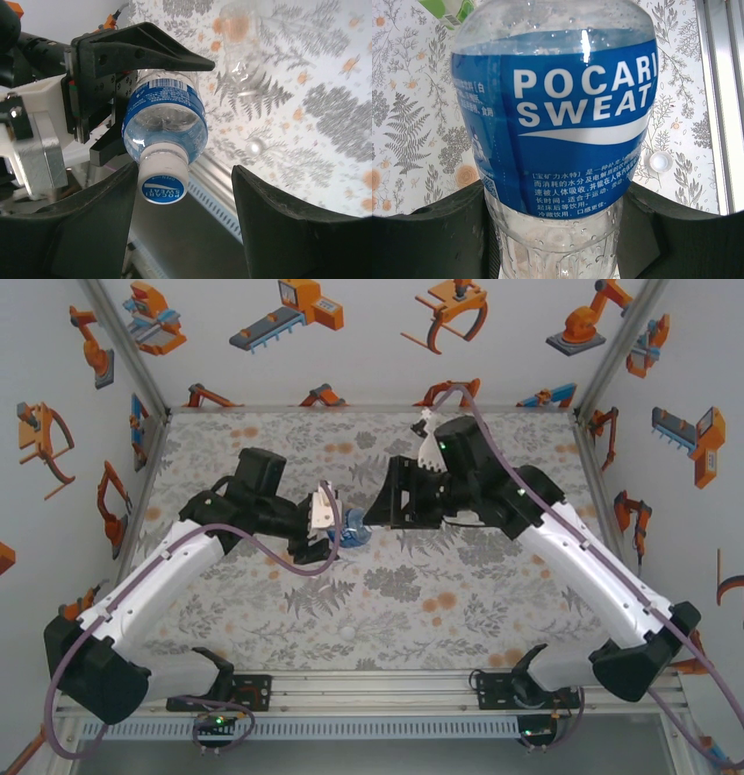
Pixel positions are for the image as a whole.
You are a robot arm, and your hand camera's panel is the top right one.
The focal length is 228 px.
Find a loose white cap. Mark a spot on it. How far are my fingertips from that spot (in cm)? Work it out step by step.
Where the fingertips would meet: at (557, 168), depth ≈ 14.9 cm
Loose white cap: at (661, 161), depth ≈ 32.1 cm
Ahead = object depth − fingertip depth = 32.1 − 14.9 = 17.2 cm
Right of the fingertips ≈ 14.8 cm
Down from the fingertips ≈ 1.1 cm
Straight-line distance = √(ahead² + right² + down²) = √(17.2² + 14.8² + 1.1²) = 22.7 cm
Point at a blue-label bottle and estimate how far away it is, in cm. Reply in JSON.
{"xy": [564, 111], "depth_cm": 5.3}
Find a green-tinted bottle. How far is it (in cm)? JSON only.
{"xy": [448, 8], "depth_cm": 34.4}
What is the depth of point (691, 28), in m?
0.346
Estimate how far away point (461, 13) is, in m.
0.366
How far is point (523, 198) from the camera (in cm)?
6.5
